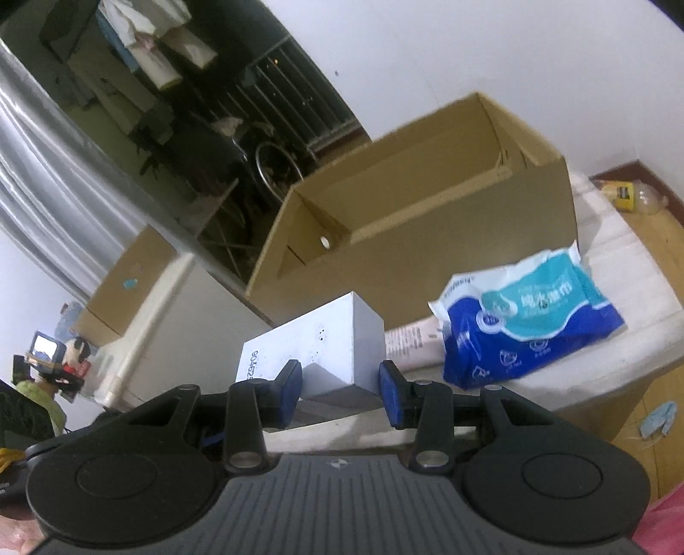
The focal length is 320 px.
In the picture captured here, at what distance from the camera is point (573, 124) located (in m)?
0.59

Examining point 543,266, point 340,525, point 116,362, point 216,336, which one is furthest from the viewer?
point 216,336

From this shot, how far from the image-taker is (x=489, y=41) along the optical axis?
496 millimetres

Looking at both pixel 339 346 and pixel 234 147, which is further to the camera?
pixel 234 147

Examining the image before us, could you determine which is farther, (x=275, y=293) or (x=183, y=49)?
(x=183, y=49)

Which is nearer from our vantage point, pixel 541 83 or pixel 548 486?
pixel 548 486

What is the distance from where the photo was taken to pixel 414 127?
1.135ft

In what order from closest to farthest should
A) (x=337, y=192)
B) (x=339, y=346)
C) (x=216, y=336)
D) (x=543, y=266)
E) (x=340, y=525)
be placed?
(x=340, y=525) < (x=339, y=346) < (x=543, y=266) < (x=337, y=192) < (x=216, y=336)

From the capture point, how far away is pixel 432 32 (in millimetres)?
519

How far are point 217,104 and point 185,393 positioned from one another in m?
2.44

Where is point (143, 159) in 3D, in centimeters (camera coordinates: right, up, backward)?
(-110.3, 75.2, -142.4)

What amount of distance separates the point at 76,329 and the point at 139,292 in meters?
0.25

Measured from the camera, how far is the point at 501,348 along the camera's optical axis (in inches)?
7.16

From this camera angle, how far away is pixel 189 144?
145.9cm

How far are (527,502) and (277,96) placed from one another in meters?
2.33

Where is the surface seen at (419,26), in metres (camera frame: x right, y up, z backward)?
(0.180, 0.608, -0.515)

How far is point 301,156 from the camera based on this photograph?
2052 mm

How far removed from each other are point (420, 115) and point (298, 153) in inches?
58.86

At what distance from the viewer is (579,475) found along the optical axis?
0.04 meters

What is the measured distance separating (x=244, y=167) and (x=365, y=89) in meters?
1.11

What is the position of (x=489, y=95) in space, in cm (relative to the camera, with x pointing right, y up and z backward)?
(36.9, 48.9, -60.8)

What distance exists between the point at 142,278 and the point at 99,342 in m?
0.23

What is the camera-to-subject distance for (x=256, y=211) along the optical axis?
2.05 m
